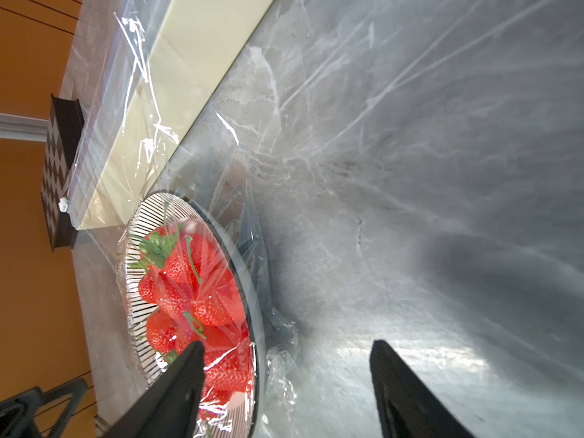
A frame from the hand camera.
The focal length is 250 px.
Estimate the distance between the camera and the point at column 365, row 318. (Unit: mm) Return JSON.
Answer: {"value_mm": 141}
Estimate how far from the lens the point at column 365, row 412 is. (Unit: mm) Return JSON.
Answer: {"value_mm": 147}
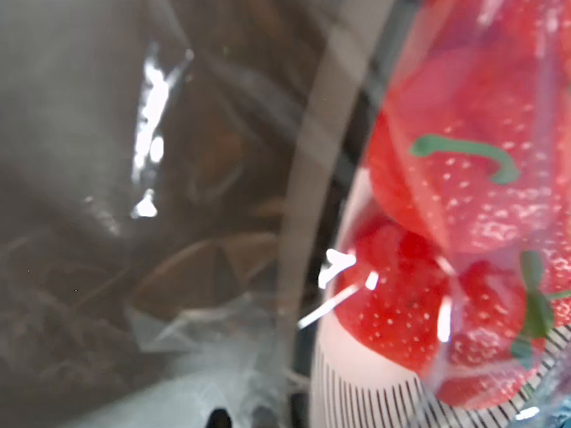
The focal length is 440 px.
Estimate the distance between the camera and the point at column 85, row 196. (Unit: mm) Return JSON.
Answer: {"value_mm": 71}
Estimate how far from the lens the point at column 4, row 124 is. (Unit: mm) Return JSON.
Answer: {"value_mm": 59}
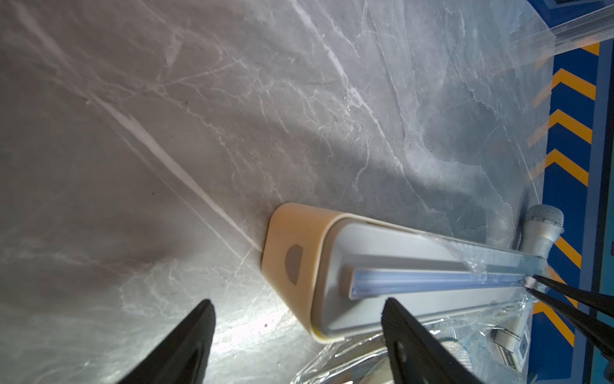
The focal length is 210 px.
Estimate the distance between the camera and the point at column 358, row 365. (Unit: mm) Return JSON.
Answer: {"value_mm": 193}
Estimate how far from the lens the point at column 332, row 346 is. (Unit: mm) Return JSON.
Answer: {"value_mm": 175}
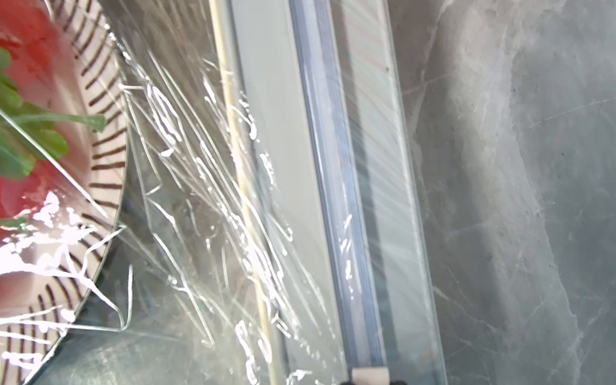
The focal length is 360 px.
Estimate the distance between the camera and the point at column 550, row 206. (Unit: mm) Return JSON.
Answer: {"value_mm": 167}
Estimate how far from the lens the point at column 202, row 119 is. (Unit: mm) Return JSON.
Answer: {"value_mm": 167}
